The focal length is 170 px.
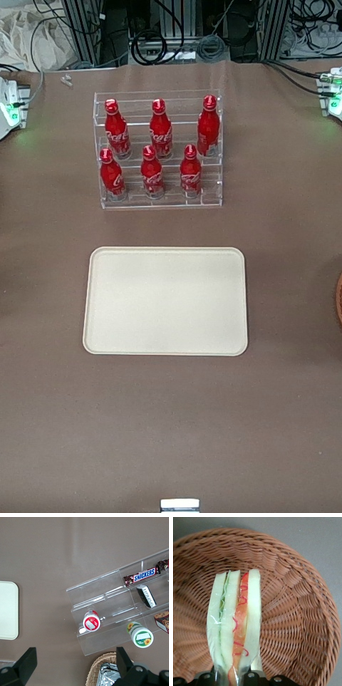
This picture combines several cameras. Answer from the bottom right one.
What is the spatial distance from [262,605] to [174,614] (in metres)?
0.145

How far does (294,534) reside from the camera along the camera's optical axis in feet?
0.794

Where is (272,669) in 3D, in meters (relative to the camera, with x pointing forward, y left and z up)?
(0.278, -0.024, -0.112)

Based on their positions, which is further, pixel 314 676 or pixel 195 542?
pixel 314 676

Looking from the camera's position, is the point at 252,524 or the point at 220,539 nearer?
the point at 220,539

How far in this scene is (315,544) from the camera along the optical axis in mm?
243

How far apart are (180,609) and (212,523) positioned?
0.469ft

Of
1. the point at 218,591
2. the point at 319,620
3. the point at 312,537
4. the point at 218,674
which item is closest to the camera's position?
the point at 218,674

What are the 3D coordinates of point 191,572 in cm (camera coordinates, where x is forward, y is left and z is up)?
(25.0, 10.0, 4.4)

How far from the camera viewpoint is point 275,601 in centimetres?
24.8

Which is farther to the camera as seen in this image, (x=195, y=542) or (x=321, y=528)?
(x=321, y=528)

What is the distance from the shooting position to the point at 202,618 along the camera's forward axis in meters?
0.266

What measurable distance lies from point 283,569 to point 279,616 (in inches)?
2.87

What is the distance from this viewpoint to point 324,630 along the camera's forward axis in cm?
21.9

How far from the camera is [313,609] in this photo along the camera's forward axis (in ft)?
0.734

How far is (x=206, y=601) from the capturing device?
25.9cm

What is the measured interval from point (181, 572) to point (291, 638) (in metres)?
0.192

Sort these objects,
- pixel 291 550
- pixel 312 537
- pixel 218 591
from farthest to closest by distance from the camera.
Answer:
pixel 312 537
pixel 291 550
pixel 218 591

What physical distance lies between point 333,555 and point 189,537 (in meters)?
0.200

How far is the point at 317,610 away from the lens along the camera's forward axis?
217 millimetres

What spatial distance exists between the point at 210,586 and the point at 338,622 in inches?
7.25

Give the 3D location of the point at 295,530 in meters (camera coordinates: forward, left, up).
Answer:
(0.240, -0.056, 0.103)

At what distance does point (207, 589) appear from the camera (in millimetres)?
254
